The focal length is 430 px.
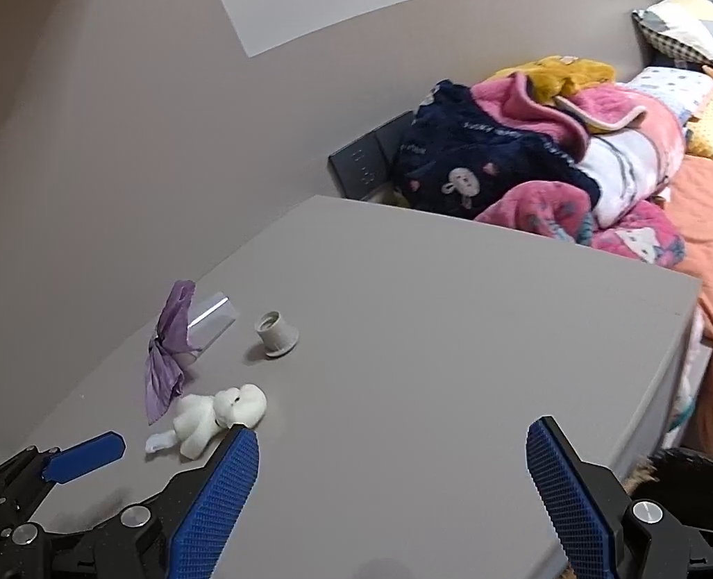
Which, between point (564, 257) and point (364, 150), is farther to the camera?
point (364, 150)

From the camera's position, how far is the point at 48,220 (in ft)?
1.295

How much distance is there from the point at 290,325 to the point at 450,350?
0.136m

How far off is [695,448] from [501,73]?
76.5cm

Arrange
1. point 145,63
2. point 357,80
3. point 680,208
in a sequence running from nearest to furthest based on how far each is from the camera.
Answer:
point 145,63
point 357,80
point 680,208

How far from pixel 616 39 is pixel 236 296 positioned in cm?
136.3

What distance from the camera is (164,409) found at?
33.7 centimetres

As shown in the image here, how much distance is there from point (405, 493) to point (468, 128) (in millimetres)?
474

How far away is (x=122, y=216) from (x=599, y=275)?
0.490m

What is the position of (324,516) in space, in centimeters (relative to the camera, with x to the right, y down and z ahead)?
(-1.9, 12.0, 20.5)

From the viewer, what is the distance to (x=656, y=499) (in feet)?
0.738

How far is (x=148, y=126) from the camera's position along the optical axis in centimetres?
43.7

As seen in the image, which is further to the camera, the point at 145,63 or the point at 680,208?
the point at 680,208

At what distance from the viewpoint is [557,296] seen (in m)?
0.260

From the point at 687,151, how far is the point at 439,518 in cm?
109.0

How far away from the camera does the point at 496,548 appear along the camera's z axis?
0.158m

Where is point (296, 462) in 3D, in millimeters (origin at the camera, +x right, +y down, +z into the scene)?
(-38, 104, 243)

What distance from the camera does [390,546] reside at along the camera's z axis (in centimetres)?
17.9

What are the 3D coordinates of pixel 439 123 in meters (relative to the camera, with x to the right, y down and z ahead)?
(0.111, -0.232, 0.554)

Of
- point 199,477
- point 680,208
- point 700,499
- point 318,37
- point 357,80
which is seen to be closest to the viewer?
point 199,477

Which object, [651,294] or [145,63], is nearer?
[651,294]

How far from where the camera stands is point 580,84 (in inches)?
24.39

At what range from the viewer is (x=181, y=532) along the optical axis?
7.0cm
